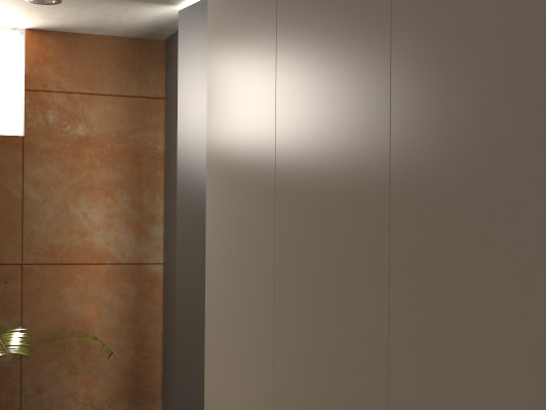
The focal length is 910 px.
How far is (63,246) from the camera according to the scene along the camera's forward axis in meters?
5.13

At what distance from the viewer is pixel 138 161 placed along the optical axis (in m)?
5.30

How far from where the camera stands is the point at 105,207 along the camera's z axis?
17.2ft

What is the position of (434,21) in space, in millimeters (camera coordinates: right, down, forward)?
(369, -419, 2099)

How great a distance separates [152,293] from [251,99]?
2317 millimetres

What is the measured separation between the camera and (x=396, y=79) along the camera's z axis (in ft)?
7.42

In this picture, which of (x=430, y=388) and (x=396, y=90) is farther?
(x=396, y=90)

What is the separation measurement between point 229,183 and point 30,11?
74.3 inches

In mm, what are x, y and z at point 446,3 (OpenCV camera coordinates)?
(388, -449, 2053)

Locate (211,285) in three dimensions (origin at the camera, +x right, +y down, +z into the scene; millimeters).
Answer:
(-247, 325, 3674)

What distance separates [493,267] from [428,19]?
625mm

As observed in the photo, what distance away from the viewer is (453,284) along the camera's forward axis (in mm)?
1997

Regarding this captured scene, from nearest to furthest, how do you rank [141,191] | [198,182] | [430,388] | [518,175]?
[518,175] → [430,388] → [198,182] → [141,191]

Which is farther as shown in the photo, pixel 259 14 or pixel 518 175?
pixel 259 14

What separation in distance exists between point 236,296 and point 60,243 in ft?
6.74

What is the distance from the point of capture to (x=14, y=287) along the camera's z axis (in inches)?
198

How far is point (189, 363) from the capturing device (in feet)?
14.4

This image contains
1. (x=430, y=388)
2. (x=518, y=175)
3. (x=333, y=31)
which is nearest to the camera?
(x=518, y=175)

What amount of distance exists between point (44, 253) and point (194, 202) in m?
1.20

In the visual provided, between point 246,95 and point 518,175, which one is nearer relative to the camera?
point 518,175

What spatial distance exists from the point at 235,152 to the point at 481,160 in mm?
1627

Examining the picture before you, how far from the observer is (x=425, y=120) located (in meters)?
2.13

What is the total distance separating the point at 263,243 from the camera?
3.13 metres
